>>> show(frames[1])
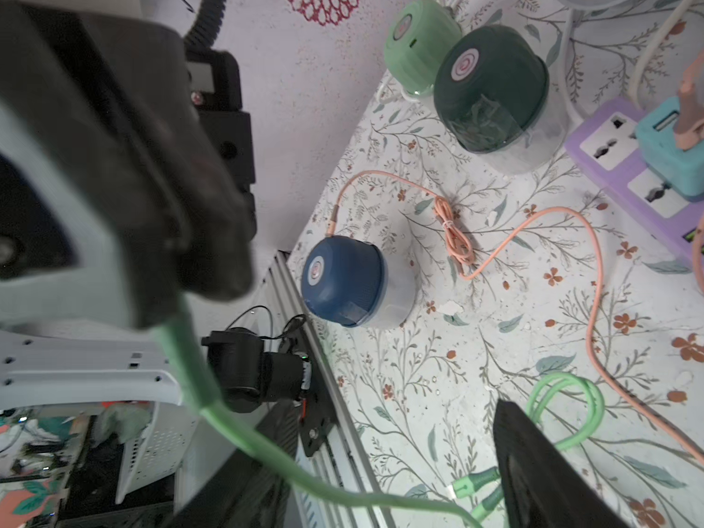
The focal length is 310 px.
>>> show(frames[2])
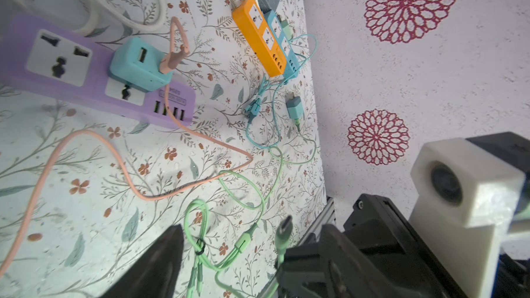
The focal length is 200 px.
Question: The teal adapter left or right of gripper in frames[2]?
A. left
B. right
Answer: A

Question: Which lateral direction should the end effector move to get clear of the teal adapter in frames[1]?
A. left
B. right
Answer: A

